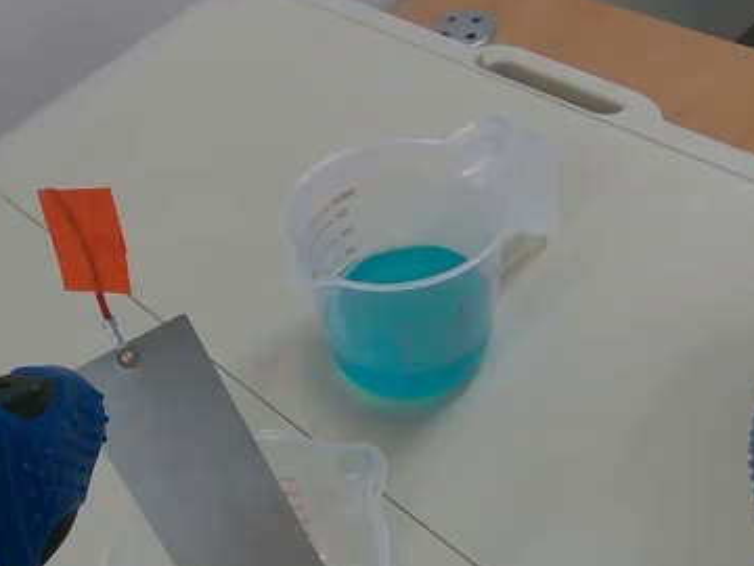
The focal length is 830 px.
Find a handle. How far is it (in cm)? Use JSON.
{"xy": [82, 237], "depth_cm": 23.4}
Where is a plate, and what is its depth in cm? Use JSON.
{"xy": [223, 512], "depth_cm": 28.3}
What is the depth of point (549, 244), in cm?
42.2
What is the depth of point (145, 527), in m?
0.277
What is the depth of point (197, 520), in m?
0.280
